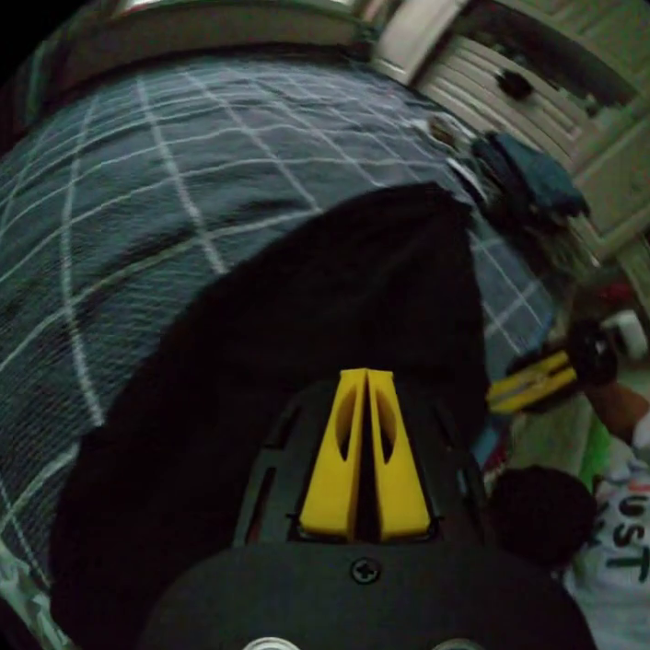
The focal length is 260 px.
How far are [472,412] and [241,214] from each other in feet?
1.640

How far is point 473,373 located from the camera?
379 mm

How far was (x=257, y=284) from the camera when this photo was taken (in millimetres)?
338

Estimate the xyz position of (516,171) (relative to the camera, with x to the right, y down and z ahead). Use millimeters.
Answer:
(587, -540, 632)

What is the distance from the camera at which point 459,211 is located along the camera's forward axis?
2.207ft

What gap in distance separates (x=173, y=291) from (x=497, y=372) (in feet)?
1.821

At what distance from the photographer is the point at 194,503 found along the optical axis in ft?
0.622

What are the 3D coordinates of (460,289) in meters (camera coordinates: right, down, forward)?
(0.267, -0.079, 0.476)

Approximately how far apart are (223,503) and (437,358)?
341mm

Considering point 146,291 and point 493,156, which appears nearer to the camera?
point 146,291

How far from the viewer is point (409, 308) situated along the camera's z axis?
0.398 m

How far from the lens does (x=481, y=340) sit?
426mm

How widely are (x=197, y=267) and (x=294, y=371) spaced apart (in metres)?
0.207

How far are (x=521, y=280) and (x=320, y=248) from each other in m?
0.645

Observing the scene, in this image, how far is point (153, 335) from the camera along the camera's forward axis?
0.290m

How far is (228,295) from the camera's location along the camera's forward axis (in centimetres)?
31.7

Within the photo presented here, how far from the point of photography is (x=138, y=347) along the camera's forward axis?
10.93 inches

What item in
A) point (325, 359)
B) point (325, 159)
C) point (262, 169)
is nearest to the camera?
point (325, 359)

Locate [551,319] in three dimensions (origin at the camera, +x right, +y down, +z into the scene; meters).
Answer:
(0.693, -0.051, 0.617)

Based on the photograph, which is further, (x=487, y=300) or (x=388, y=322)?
(x=487, y=300)

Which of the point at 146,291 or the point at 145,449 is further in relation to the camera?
the point at 146,291

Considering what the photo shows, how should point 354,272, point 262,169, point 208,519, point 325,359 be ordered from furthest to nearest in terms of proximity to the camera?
point 262,169
point 354,272
point 325,359
point 208,519

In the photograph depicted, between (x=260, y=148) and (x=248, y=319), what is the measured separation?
1.576 feet
